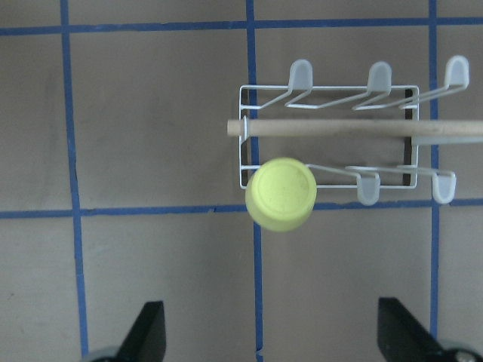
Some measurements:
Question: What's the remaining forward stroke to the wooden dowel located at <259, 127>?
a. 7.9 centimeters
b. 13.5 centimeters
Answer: b

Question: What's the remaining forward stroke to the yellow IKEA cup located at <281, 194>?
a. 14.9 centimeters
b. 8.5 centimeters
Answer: a

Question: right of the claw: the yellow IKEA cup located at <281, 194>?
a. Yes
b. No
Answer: a

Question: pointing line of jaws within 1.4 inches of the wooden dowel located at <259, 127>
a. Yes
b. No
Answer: b

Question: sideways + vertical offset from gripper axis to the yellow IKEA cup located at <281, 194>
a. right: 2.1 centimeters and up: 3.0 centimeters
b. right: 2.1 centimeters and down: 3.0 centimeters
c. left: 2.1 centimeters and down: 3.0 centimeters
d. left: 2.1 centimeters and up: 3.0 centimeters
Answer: a

